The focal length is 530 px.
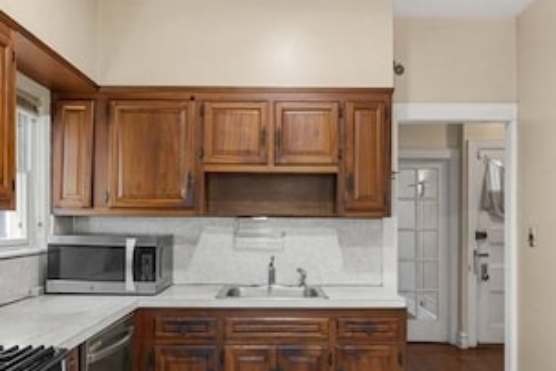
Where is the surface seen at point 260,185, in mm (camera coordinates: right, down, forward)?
(-116, 11, 3576)

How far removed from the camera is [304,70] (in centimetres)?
342

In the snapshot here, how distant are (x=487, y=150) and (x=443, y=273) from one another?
1.40 m

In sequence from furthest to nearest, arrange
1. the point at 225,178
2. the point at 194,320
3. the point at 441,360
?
the point at 441,360 → the point at 225,178 → the point at 194,320

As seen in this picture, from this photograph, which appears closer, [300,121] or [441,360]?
[300,121]

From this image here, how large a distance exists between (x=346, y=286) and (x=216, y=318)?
1.05 metres

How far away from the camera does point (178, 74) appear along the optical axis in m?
3.42

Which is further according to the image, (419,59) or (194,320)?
(419,59)

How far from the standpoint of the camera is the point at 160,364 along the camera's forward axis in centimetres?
292

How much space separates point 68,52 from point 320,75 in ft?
4.91

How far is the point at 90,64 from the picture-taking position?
3264mm

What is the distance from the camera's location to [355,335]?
116 inches

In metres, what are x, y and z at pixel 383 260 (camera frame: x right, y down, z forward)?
(0.72, 0.52, 3.59)

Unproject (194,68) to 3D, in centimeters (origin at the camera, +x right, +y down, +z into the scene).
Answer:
(-53, -74, 343)

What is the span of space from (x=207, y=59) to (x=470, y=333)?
13.3 feet

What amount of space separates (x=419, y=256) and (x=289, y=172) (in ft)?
9.83

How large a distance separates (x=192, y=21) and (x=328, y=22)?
87cm

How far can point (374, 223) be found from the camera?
362 cm

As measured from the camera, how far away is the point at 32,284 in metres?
2.96

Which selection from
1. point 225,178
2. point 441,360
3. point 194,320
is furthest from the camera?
point 441,360

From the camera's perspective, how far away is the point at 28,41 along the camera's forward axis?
2.43 meters

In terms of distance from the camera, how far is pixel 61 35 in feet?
9.20
